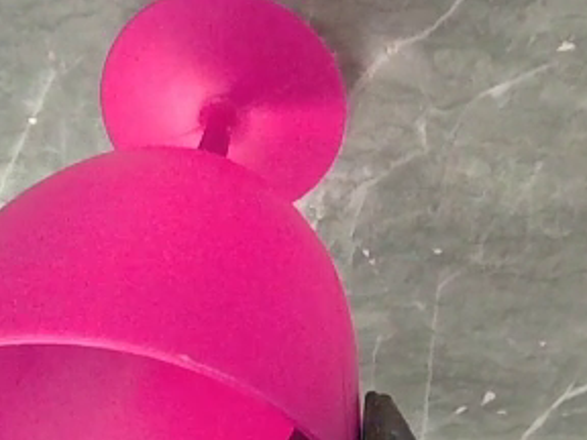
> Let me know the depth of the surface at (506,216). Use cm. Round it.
Approx. 29 cm.
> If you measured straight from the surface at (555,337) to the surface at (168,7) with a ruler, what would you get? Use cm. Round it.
Approx. 19 cm.
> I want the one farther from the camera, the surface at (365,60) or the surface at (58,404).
The surface at (365,60).
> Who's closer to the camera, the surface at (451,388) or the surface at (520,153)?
The surface at (520,153).
